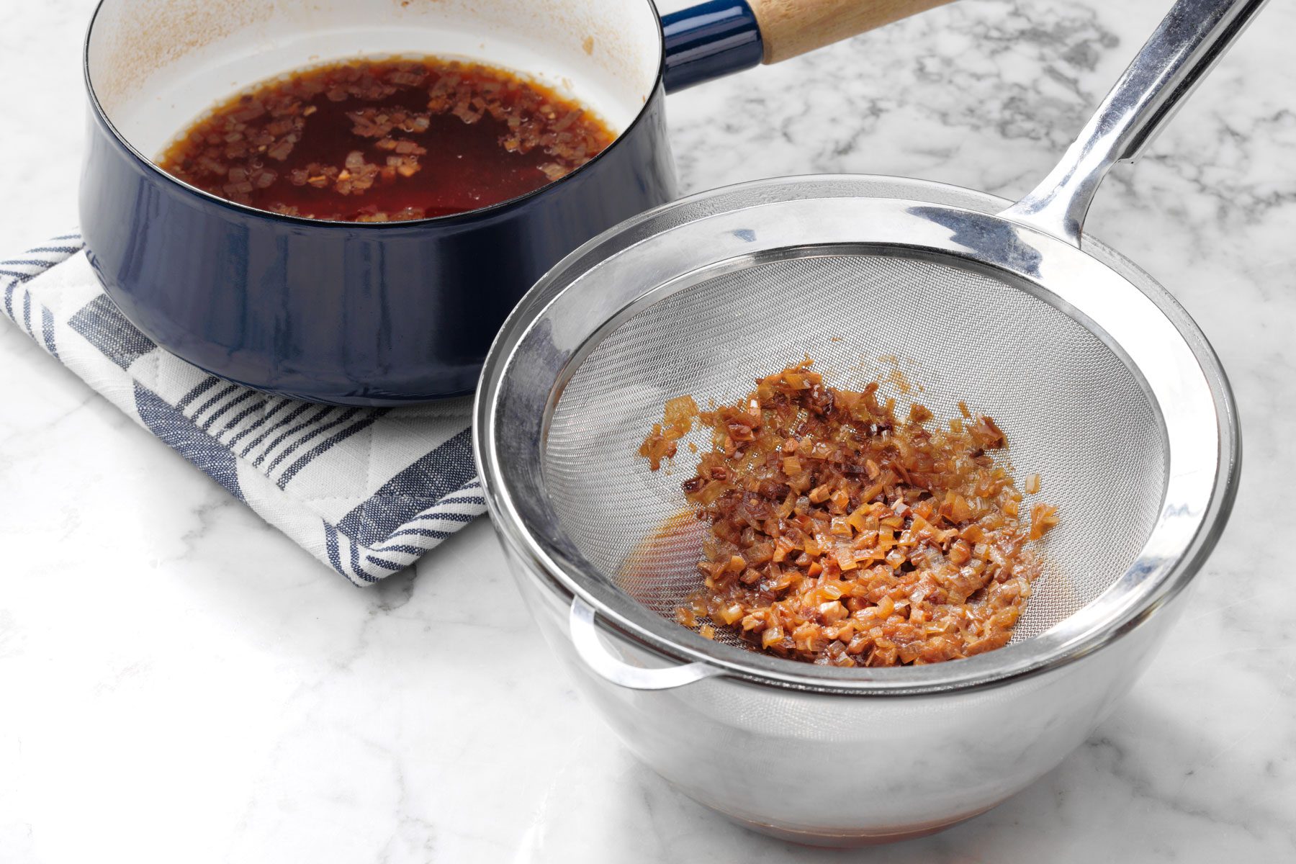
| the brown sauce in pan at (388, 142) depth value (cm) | 65.1 |
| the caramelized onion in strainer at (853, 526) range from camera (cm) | 57.0 |
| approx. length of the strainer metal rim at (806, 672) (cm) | 17.6 |
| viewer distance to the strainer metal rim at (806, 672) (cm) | 47.1 |
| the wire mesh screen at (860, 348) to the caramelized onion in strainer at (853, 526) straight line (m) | 0.067 |
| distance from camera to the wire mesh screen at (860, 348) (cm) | 61.5 |
